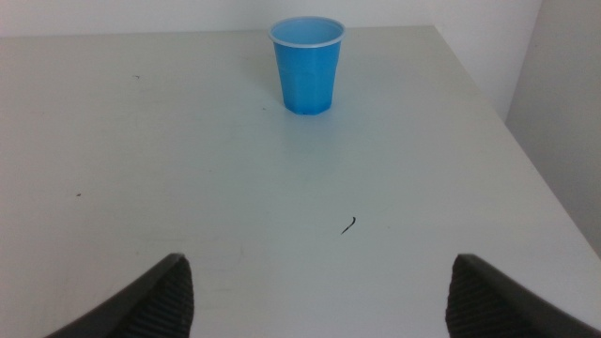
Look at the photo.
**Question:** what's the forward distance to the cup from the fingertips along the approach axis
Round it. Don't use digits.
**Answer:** thirty-four centimetres

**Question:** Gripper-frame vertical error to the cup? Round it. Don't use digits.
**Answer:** five centimetres up

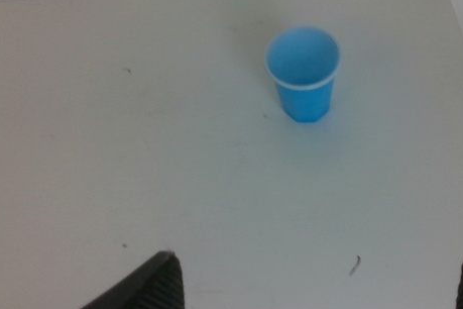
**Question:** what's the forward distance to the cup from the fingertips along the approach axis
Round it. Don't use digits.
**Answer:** thirty-six centimetres

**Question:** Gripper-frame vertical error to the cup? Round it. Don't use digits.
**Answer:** two centimetres up

